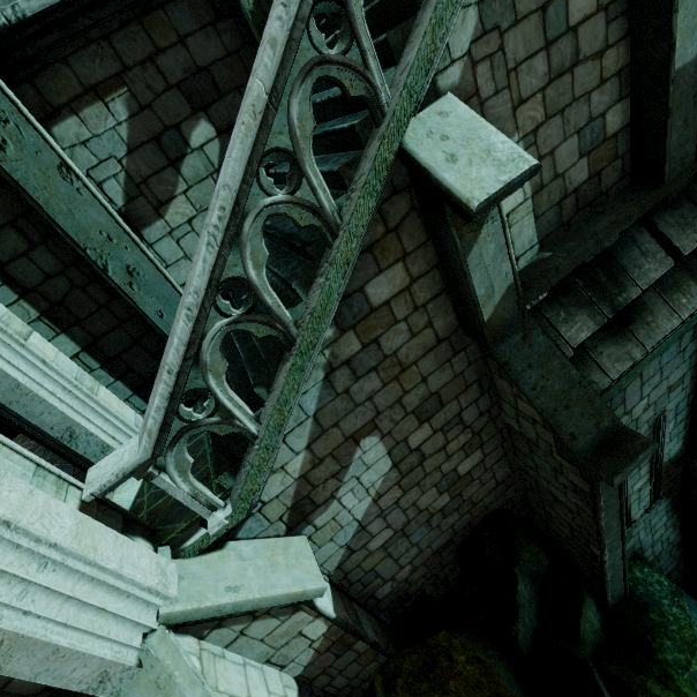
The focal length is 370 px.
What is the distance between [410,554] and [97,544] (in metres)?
4.91

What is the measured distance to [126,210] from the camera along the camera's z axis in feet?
15.8

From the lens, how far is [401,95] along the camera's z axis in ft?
10.1

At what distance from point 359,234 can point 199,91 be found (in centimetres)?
321

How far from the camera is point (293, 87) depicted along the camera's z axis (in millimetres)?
2787

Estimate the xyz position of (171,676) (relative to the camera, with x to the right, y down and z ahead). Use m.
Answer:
(-1.56, 2.90, 3.31)

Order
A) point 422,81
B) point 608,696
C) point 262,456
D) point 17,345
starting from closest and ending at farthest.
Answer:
point 422,81
point 262,456
point 17,345
point 608,696

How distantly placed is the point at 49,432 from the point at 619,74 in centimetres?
804

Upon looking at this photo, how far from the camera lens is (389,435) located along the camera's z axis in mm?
4976

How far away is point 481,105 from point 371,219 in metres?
1.62

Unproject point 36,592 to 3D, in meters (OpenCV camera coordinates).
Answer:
(-2.31, 1.81, 2.77)

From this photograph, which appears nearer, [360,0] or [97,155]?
[360,0]

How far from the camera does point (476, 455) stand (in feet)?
19.9

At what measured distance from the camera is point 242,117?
8.83 feet

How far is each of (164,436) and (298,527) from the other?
2.38 meters

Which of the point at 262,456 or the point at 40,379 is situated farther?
the point at 40,379

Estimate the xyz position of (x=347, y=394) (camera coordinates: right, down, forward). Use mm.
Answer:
(-4, 537, 4384)

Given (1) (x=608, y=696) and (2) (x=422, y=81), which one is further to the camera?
(1) (x=608, y=696)

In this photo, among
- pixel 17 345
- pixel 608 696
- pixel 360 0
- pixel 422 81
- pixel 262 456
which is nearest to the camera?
pixel 360 0

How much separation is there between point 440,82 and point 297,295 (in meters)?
2.40

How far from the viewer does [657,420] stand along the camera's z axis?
612 cm

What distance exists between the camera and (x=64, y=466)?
334 inches

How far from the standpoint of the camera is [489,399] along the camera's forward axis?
563cm
